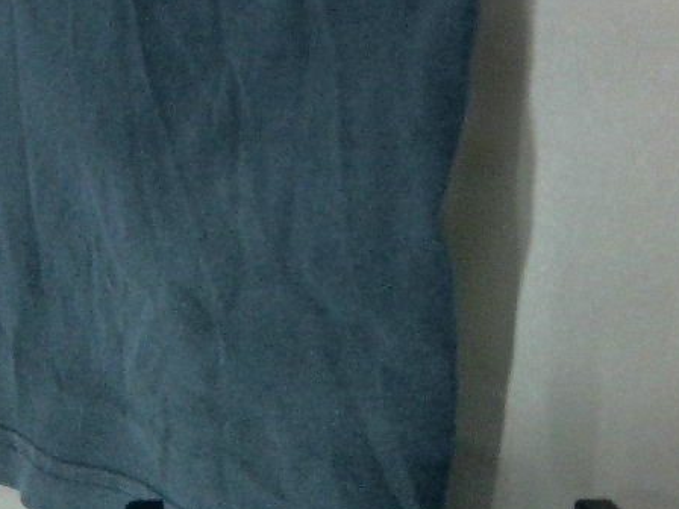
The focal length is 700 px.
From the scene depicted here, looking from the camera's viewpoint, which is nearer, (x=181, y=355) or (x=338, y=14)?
(x=338, y=14)

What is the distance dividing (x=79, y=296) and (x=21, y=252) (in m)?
0.03

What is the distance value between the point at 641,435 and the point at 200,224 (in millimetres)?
111

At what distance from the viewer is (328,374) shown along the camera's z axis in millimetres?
169

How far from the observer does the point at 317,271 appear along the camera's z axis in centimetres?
16.5

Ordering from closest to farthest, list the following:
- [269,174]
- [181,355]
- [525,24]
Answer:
[525,24] < [269,174] < [181,355]

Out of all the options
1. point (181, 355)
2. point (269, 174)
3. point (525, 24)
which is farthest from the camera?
point (181, 355)

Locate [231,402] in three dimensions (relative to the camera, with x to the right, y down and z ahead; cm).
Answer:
(-2.8, 3.9, 18.2)

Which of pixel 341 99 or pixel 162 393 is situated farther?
pixel 162 393

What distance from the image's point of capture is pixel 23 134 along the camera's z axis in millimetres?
201

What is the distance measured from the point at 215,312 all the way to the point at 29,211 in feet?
0.24

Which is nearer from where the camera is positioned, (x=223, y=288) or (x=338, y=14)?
(x=338, y=14)

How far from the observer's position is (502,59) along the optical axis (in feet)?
0.47

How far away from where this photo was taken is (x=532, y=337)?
0.15 m

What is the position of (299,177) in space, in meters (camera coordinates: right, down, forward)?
(-0.009, -0.018, 0.162)

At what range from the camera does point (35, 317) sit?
215 millimetres

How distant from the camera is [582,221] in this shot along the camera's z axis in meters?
0.14

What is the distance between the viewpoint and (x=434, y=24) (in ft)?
0.47

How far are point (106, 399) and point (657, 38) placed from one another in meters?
0.17

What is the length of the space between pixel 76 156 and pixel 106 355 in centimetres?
5.9

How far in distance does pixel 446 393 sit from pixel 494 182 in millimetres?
48

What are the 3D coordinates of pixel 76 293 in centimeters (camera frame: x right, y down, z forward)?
(-7.8, 1.1, 20.5)

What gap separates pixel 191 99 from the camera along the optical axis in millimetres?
172
